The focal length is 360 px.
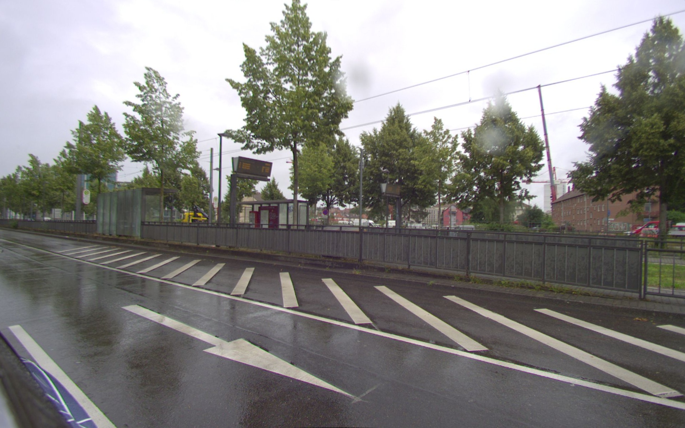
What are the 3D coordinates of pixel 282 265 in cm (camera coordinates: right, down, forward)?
(-160, 150, 1046)

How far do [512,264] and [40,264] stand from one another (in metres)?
15.1

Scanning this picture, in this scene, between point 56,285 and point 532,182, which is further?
point 532,182

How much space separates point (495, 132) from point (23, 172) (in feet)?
180

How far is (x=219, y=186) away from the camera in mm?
14218

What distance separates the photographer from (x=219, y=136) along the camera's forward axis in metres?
14.2

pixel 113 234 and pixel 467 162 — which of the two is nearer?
pixel 113 234

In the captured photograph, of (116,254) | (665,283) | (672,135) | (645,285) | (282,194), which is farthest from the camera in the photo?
(282,194)

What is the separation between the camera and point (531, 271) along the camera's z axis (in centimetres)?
679

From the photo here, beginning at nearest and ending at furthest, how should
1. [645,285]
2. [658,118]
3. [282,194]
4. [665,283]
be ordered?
[645,285] → [665,283] → [658,118] → [282,194]

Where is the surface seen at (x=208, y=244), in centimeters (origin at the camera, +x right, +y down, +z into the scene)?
(-518, 123, 1432)

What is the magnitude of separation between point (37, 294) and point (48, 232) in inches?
1245

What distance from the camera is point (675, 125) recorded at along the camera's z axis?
2015 centimetres

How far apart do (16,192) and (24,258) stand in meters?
39.7

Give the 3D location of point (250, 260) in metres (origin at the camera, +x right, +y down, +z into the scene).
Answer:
(-2.90, 1.55, 11.97)

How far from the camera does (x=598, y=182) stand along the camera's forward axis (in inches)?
1007

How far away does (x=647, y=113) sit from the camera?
21.1m

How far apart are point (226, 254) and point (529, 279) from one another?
10.1 m

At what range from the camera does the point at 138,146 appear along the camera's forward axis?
56.0 feet

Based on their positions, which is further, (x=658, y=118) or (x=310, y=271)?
(x=658, y=118)

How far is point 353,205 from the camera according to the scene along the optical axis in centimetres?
4179

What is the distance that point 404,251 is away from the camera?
338 inches

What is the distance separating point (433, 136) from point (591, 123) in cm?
1409
